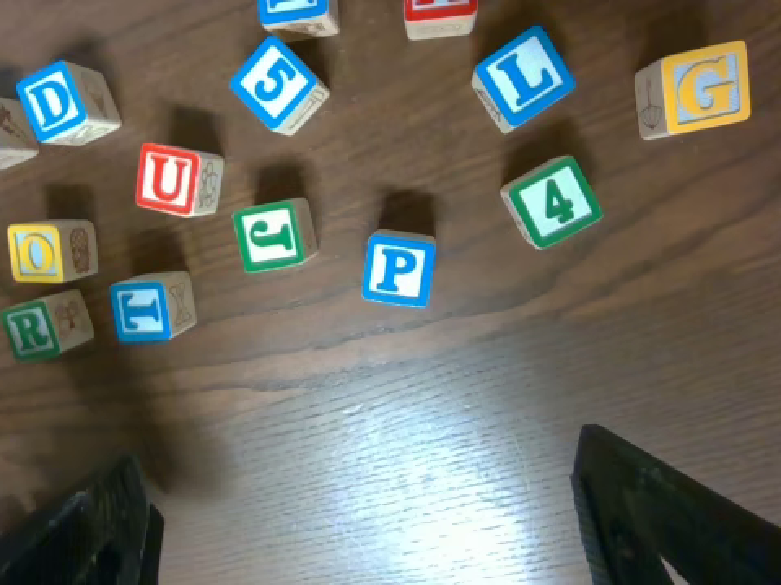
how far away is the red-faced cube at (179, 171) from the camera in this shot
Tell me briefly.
About 24.7cm from the camera.

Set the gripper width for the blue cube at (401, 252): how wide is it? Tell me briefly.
That'd be about 3.0cm.

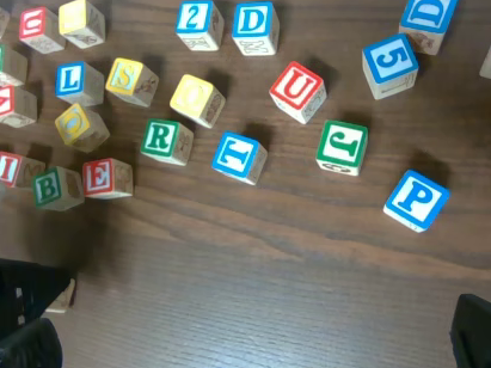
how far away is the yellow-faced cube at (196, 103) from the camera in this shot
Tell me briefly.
About 31.0cm from the camera.

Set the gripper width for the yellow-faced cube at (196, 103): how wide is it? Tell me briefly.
That'd be about 3.9cm.

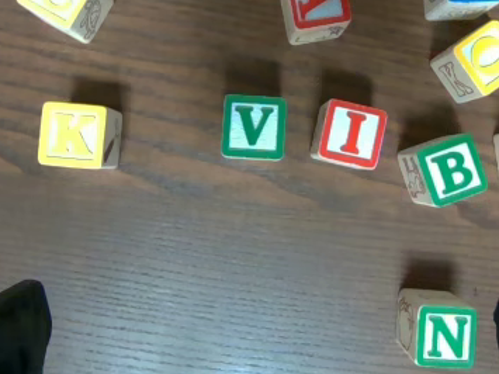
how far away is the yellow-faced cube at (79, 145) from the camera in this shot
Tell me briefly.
About 21.6cm from the camera.

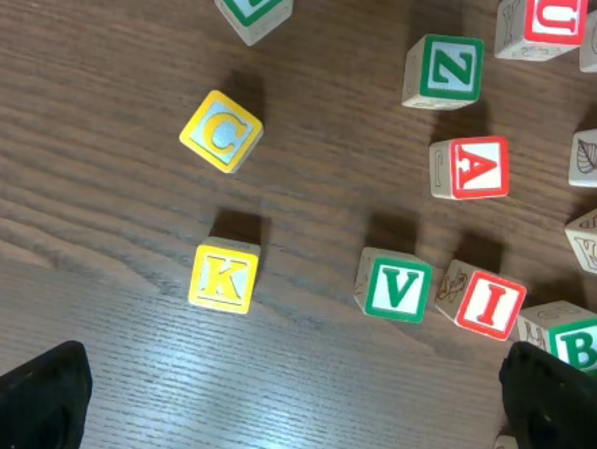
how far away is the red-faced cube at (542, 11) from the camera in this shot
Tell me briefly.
About 20.9cm from the camera.

